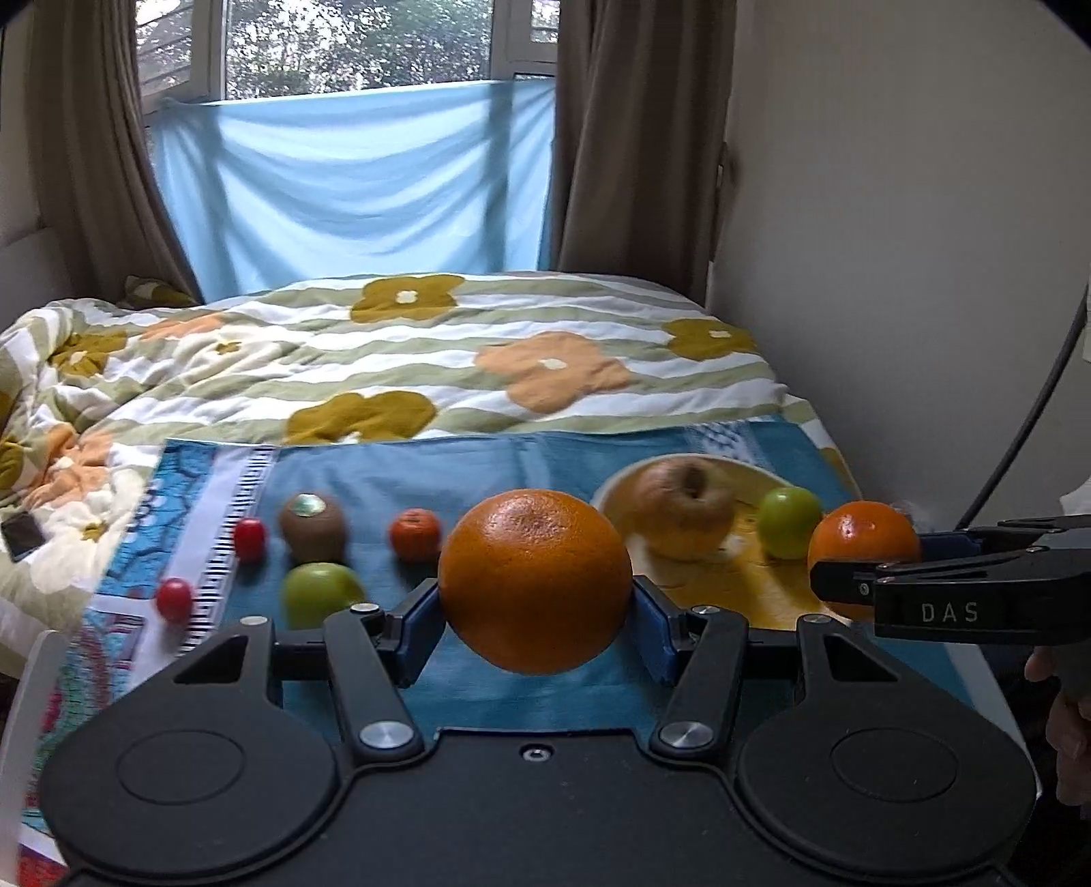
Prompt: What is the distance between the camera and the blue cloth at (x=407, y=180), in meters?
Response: 1.369

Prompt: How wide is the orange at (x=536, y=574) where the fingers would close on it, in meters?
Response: 0.051

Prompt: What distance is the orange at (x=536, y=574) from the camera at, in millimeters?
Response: 122

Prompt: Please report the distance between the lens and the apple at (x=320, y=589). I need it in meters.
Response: 0.270

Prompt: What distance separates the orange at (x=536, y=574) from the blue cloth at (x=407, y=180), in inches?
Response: 63.5

